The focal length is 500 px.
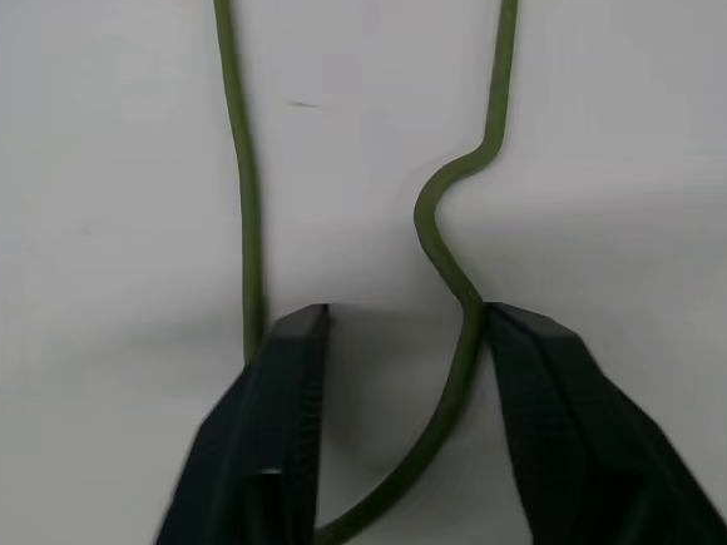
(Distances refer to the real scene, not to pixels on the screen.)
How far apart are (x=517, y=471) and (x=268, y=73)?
9.5 cm

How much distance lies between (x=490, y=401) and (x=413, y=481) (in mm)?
21

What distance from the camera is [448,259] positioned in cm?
9.9

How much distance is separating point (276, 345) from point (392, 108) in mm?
62

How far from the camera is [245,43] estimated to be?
4.44 inches

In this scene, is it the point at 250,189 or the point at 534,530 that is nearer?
the point at 534,530

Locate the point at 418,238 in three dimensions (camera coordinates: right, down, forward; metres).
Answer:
(0.011, -0.007, 0.101)

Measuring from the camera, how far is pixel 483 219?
0.336 ft

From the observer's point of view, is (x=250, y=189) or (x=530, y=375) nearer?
(x=530, y=375)

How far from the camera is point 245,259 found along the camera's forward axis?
101mm

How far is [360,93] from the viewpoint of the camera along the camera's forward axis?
11.1 centimetres

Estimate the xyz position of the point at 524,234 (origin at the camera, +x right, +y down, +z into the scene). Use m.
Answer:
(0.033, -0.008, 0.102)

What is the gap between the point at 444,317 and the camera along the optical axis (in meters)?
0.10

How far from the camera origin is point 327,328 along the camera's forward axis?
0.313 ft

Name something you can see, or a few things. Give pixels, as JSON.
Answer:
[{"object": "wire hanger", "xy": [434, 243]}]

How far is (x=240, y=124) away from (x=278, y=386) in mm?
64

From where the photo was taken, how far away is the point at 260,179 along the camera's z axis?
106 millimetres
